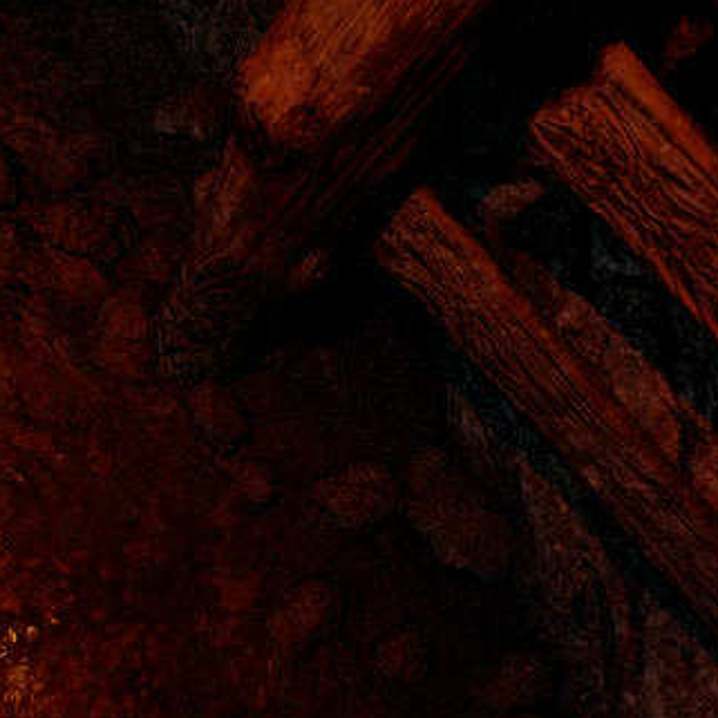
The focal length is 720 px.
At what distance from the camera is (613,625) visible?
246 centimetres

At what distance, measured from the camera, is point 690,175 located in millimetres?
1368

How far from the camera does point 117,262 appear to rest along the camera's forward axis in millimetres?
2482

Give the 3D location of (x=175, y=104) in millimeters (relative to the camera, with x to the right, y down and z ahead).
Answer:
(-697, -945, 2671)

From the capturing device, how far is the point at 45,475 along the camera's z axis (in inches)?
79.2

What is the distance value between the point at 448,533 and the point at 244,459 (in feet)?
2.51

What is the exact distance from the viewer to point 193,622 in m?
2.05

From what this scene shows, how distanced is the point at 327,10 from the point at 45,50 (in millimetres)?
1985

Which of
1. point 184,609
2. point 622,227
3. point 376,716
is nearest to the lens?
point 622,227

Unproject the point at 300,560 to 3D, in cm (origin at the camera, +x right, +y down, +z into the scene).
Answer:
(-20, 67, 233)

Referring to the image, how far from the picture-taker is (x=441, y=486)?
2.57m

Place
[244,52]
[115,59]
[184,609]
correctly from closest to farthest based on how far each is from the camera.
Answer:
[184,609]
[244,52]
[115,59]

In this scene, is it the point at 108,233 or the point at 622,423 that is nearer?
the point at 622,423

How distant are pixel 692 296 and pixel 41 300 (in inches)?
73.4

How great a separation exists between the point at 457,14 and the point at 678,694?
2132mm

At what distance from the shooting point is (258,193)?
157 cm

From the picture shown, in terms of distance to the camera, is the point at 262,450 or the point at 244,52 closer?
the point at 262,450

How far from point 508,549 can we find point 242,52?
2008 millimetres

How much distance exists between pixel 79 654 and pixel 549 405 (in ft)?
4.58

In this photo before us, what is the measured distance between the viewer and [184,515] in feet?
7.12

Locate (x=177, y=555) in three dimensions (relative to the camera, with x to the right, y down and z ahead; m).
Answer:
(-0.55, 0.60, 2.09)

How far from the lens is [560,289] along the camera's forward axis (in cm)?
228

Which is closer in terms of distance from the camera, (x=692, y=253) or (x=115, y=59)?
(x=692, y=253)
